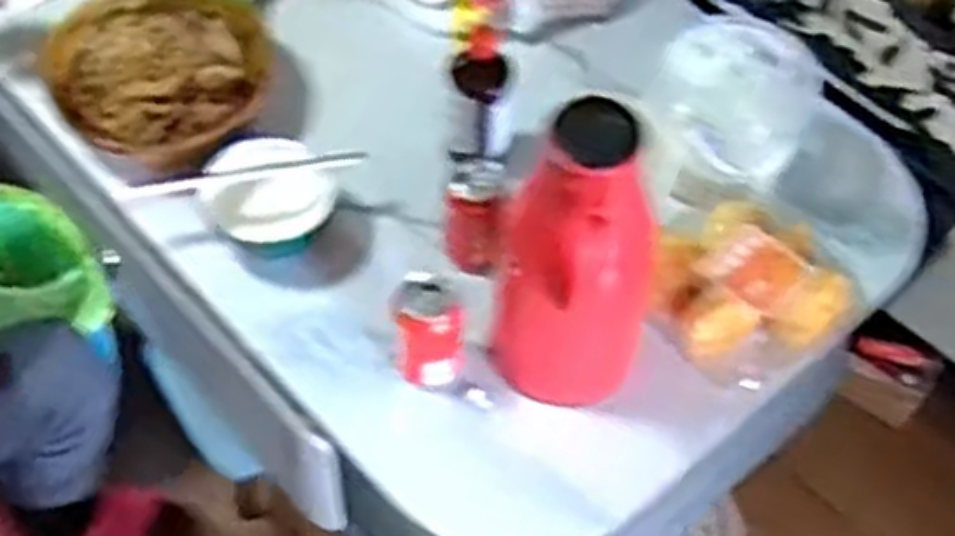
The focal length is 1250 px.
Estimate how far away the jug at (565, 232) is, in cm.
108.6
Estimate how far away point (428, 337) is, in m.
1.155
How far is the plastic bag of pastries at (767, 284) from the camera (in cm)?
121.7
